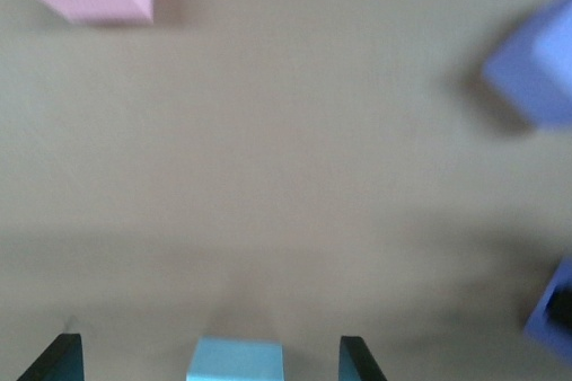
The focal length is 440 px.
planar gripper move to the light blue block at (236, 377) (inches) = right: 0 / down: 2
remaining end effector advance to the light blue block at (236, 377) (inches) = 4
